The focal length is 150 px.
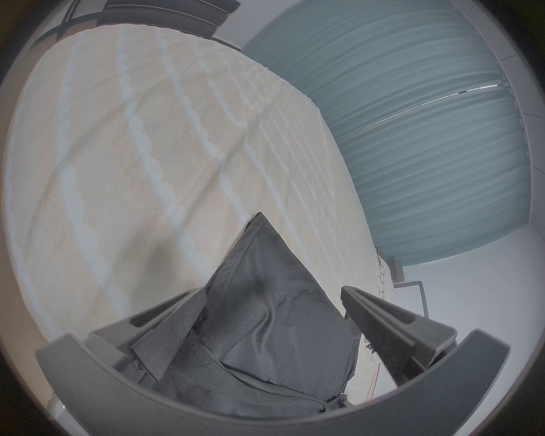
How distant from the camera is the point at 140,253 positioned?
0.299 feet

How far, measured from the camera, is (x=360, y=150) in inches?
45.68

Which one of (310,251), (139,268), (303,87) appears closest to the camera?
(139,268)

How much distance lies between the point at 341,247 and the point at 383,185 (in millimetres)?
1220

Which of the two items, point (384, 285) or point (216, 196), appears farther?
point (384, 285)

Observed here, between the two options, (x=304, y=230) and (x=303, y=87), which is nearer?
(x=304, y=230)

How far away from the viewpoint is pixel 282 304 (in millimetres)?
180

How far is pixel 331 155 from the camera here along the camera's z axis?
0.70 metres

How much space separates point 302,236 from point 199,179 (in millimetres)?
203

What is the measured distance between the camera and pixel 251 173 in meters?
0.21

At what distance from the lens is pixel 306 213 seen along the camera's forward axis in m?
0.31

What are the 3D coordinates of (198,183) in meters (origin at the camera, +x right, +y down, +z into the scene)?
(-0.077, -0.037, 0.144)

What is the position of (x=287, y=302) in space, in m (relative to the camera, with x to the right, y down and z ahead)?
(0.022, 0.118, 0.190)

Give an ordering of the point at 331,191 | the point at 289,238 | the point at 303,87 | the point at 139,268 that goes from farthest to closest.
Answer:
the point at 303,87 > the point at 331,191 > the point at 289,238 > the point at 139,268

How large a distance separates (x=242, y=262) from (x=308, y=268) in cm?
15.8

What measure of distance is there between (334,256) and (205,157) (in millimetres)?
378

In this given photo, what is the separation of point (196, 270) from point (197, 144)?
140mm

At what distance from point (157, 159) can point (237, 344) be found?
7.99 inches

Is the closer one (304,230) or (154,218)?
(154,218)

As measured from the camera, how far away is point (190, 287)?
0.12m

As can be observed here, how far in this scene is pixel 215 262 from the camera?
14.1 cm

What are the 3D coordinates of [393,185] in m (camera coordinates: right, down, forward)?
(1.169, -0.316, 1.146)

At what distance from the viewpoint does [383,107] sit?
882 millimetres
